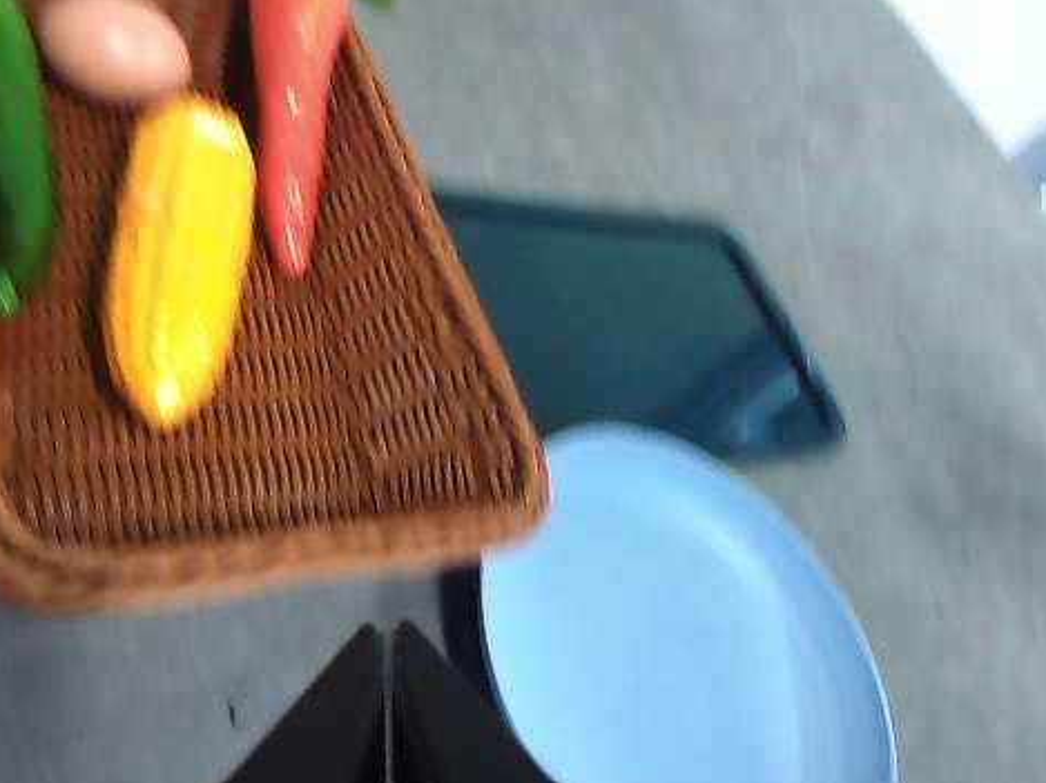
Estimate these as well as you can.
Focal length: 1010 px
Quick check: width of the corn? [inches]
Answer: 1.8
